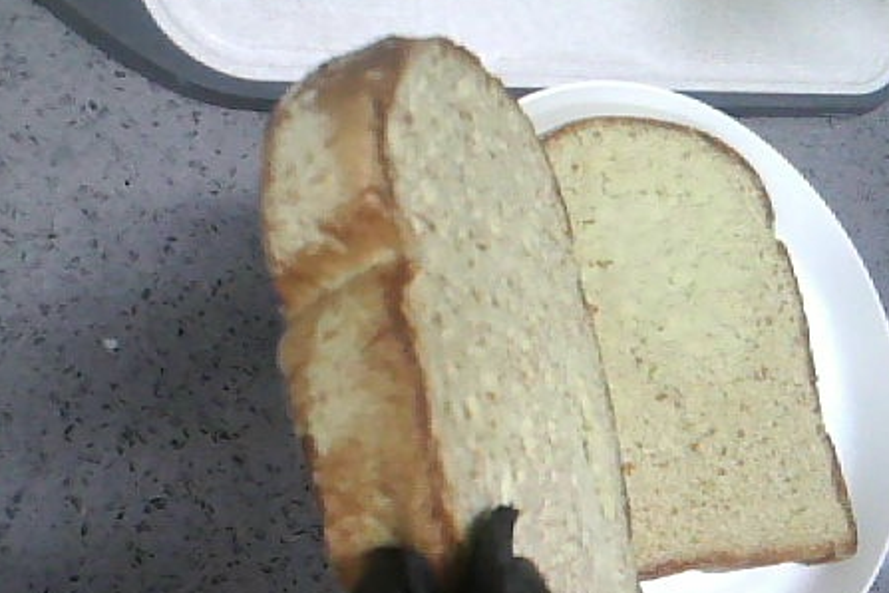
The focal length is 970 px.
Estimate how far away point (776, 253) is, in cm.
31.4
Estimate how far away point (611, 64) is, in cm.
32.5
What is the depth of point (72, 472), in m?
0.230
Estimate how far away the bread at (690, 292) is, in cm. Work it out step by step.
Actual size ≈ 13.9 cm
Edge pixels: (653, 121), (751, 566)
Apparent size = √((751 − 653)² + (566 − 121)²) = 456 px
Depth = focal length × actual size ÷ apparent size = 970 × 13.9 ÷ 456 = 29.6 cm
